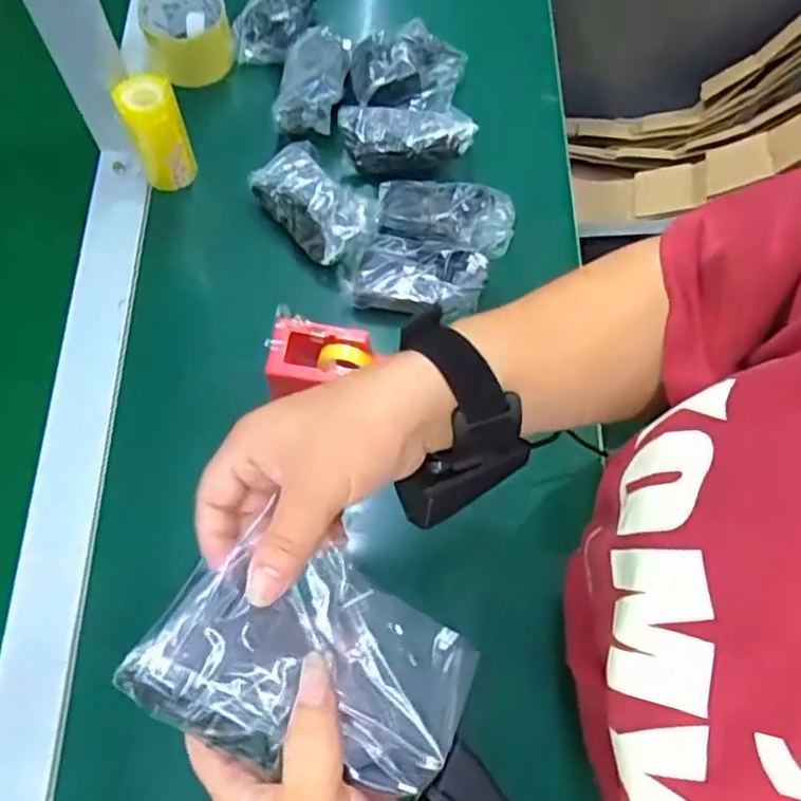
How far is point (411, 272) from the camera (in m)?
0.58
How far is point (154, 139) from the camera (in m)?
0.58
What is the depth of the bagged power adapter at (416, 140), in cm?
65.6
